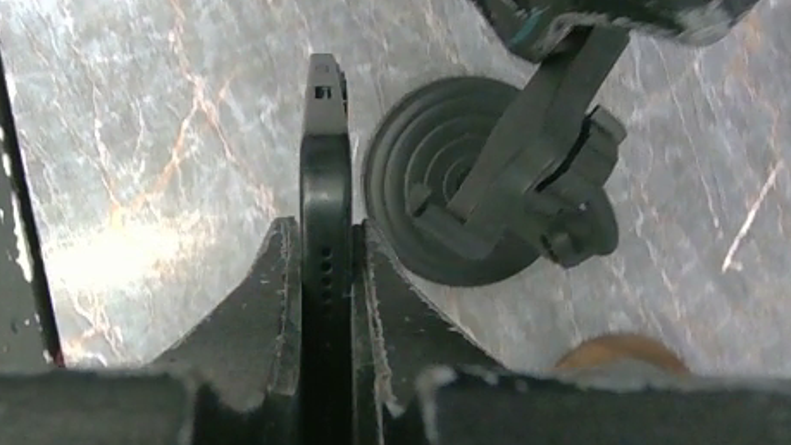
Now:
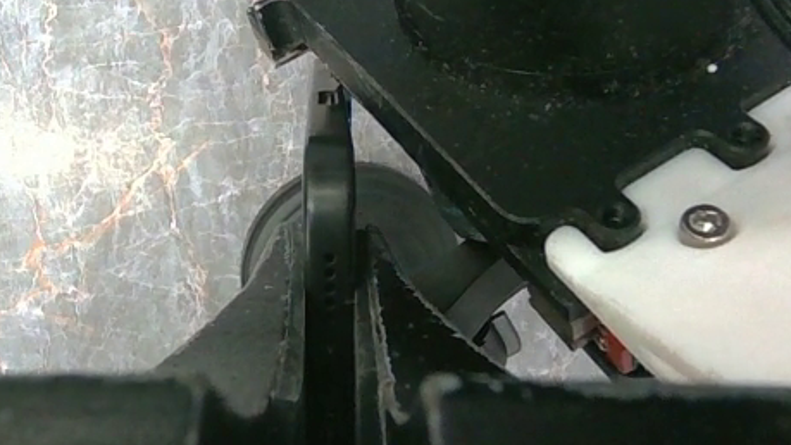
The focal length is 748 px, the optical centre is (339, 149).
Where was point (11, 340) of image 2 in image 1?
[116, 303]
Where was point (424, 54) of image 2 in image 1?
moved
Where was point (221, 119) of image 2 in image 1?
[241, 45]
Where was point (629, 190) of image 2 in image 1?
moved
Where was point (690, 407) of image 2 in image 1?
on the gripper
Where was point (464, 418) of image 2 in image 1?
on the gripper
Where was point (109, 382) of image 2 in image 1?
on the gripper
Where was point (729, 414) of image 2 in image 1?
on the gripper
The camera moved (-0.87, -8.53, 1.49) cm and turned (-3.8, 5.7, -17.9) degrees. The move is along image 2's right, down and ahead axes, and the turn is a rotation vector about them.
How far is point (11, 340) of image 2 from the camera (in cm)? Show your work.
In image 1: (116, 303)
Lens distortion: small
Without the rotation = (116, 303) rotated by (3.8, -5.7, 17.9) degrees = (5, 168)
Shift in y = 168 − 340 = -172 px
Pixels from centre = 168 − 149 = 19 px
Depth = (focal length × move down − pixels from centre × move ahead) ÷ shift = (748 × (-8.53) − 19 × 1.49) ÷ (-172) = (-6380.44 − 28.31) ÷ (-172) = -6408.75 ÷ (-172) = 37.3 cm
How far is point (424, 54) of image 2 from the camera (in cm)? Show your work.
In image 1: it moved, so can't triangulate
Depth by eye ≈ 11.4 cm
